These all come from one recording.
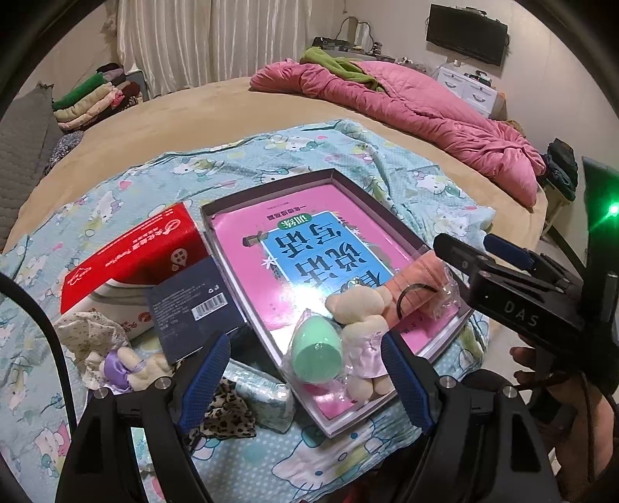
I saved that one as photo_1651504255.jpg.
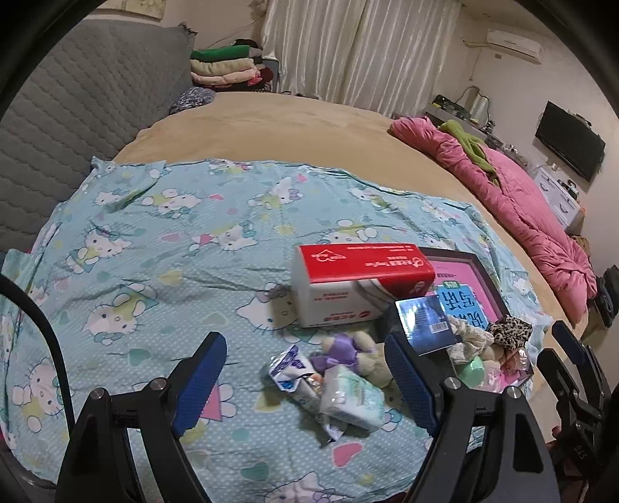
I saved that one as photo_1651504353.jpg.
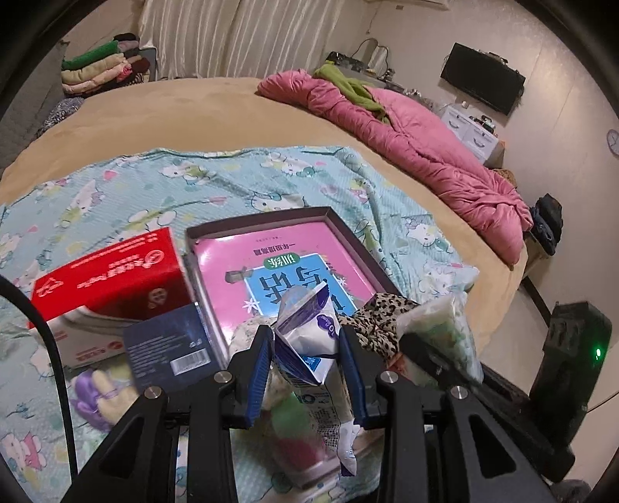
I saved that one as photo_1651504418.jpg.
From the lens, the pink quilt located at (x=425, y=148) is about 64.9 cm away.
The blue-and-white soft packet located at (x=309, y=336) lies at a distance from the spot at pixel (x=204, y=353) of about 9.1 cm.
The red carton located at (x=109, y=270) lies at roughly 14.7 cm from the camera.
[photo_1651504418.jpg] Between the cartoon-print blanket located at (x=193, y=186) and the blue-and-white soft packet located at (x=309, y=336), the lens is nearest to the blue-and-white soft packet.
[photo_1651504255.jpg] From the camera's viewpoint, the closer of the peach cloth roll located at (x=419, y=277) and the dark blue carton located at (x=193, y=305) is the dark blue carton.
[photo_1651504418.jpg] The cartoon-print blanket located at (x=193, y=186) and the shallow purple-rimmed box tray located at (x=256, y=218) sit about 16.2 cm from each other.
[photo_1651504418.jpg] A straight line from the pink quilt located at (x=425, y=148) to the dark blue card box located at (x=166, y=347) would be 85.2 cm long.
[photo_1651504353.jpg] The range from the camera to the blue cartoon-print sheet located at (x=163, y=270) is 28.7 cm.
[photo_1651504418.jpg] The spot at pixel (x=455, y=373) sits 11.5 cm from the camera.
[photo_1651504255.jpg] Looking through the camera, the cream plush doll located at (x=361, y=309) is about 20.0 cm away.
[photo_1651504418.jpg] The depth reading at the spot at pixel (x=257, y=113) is 68.5 cm.
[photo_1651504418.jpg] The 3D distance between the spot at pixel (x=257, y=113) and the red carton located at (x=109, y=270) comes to 77.0 cm.
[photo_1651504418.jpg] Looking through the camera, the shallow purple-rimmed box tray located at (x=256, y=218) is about 30.9 cm away.
